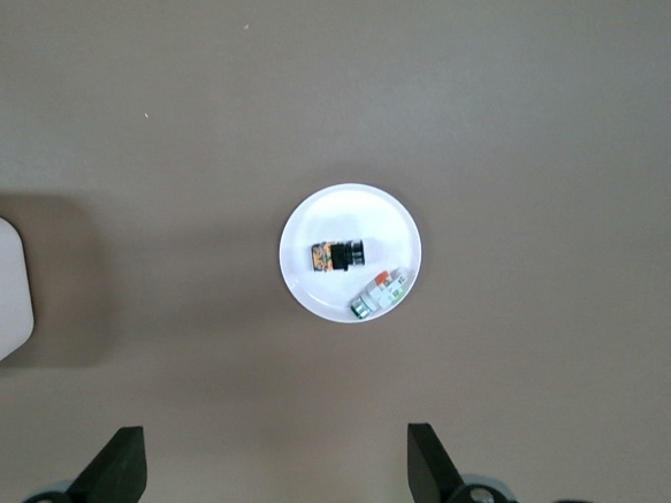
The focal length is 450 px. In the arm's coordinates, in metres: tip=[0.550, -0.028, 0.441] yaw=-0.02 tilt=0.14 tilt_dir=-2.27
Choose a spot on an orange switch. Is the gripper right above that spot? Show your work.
Orange switch: at (338, 256)
Spot straight below the gripper: (322, 243)
Error right in the image: about 0.021 m
Error up in the image: about -0.016 m
Image right, in the arm's axes = (cos(yaw), sin(yaw)) = (cos(-0.02), sin(-0.02)) = (1.000, -0.020)
Image up, in the arm's axes = (-sin(yaw), cos(yaw)) = (0.020, 1.000)
Move = error right * image right + error up * image up = 0.021 * (1.000, -0.020) + (-0.016) * (0.020, 1.000) = (0.021, -0.016) m
Goal = tip + move = (0.550, -0.028) + (0.021, -0.016) = (0.571, -0.044) m
Distance to move = sqrt(0.021^2 + (-0.016)^2) = 0.026 m
Lined up (within 0.02 m)? 0.026 >= 0.02, so no
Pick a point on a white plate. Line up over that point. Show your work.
White plate: at (338, 213)
Spot straight below the gripper: (322, 243)
Error right in the image: about 0.021 m
Error up in the image: about 0.037 m
Image right, in the arm's axes = (cos(yaw), sin(yaw)) = (cos(-0.02), sin(-0.02)) = (1.000, -0.020)
Image up, in the arm's axes = (-sin(yaw), cos(yaw)) = (0.020, 1.000)
Move = error right * image right + error up * image up = 0.021 * (1.000, -0.020) + 0.037 * (0.020, 1.000) = (0.022, 0.037) m
Goal = tip + move = (0.550, -0.028) + (0.022, 0.037) = (0.572, 0.009) m
Distance to move = sqrt(0.022^2 + 0.037^2) = 0.043 m
Lined up before moving (within 0.02 m)? 0.043 >= 0.02, so no
